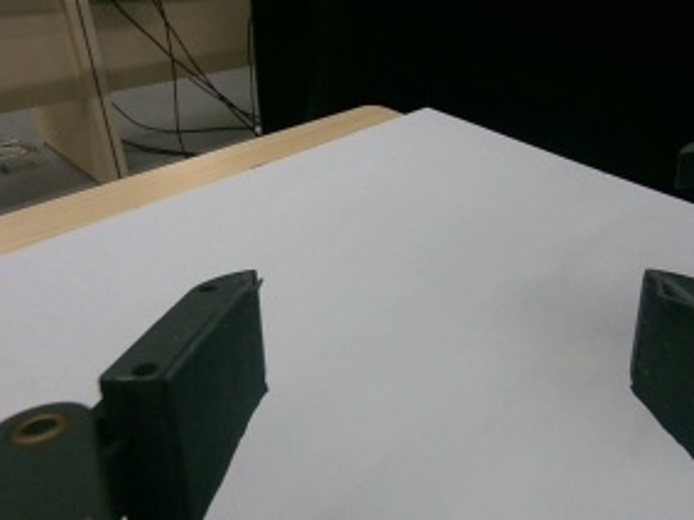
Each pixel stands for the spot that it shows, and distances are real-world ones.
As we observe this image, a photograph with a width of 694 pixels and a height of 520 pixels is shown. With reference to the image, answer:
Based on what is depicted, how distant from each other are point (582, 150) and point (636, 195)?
1.816 feet

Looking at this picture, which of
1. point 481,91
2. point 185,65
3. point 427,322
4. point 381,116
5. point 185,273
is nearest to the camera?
point 427,322

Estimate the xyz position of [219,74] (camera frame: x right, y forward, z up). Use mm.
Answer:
(-447, 1963, 660)

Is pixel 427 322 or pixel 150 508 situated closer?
pixel 150 508

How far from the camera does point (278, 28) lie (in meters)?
1.49

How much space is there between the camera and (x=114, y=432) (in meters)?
0.07

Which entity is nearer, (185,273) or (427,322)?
(427,322)

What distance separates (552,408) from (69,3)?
162.7 cm

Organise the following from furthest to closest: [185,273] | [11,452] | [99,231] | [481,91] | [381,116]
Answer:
[481,91], [381,116], [99,231], [185,273], [11,452]

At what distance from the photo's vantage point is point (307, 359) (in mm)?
330

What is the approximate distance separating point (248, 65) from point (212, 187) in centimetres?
155.8

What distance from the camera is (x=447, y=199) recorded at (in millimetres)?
502

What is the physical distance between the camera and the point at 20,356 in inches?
12.97

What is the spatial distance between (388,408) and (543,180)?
346 mm

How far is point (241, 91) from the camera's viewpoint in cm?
203.3

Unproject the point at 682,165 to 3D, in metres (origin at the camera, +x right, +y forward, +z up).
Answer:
(0.183, 0.270, 0.052)

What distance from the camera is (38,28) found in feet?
4.83

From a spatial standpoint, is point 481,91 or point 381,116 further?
point 481,91

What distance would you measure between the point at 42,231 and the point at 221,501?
321 millimetres

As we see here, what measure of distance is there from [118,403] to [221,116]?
234.9cm

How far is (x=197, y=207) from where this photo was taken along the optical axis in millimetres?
476

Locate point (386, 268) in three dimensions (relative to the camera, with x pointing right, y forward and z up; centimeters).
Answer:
(3.1, 41.0, -0.7)

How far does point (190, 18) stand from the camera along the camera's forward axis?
170.0 cm
